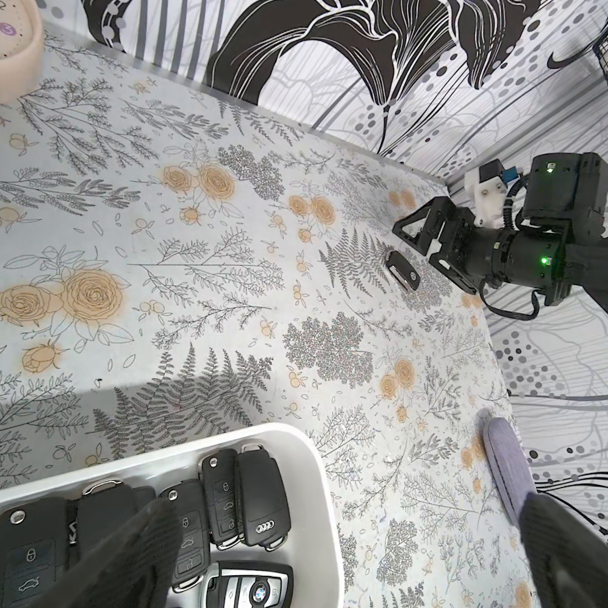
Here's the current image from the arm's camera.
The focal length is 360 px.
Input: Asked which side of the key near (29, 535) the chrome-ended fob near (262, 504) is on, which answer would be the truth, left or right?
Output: right
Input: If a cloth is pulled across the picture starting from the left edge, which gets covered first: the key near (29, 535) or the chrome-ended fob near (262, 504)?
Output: the key
